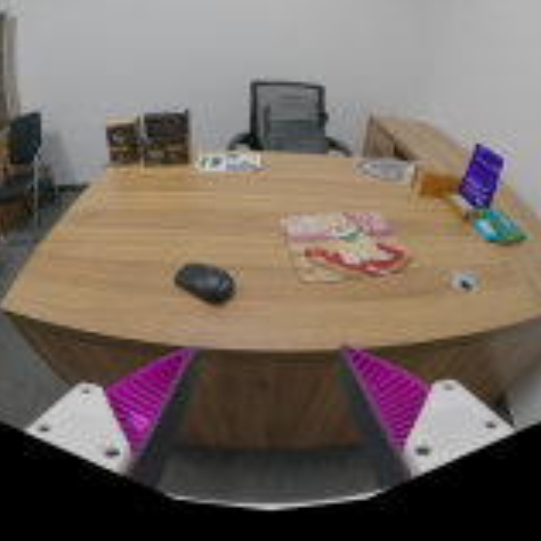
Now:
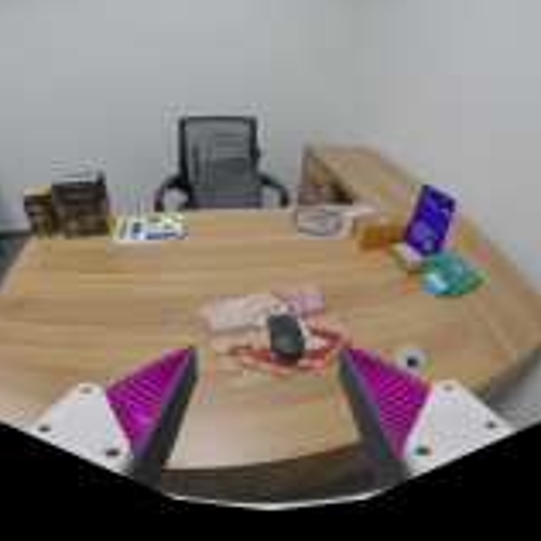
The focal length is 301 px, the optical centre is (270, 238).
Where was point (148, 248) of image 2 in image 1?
[228, 175]
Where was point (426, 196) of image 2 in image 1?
[478, 155]
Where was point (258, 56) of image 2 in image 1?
[324, 30]
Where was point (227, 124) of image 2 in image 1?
[297, 89]
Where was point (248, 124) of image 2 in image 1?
[316, 91]
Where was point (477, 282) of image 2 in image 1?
[522, 237]
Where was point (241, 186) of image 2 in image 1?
[309, 144]
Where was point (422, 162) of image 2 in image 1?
[476, 137]
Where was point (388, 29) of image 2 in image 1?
[444, 14]
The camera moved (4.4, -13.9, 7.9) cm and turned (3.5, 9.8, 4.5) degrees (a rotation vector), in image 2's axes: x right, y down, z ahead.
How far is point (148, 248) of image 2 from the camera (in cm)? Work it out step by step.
Same point in image 1: (228, 175)
Lens distortion: too large to triangulate
Depth by eye ~ 73.7 cm
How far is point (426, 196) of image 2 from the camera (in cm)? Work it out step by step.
Same point in image 1: (478, 155)
Lens distortion: too large to triangulate
Depth by eye ~ 78.3 cm
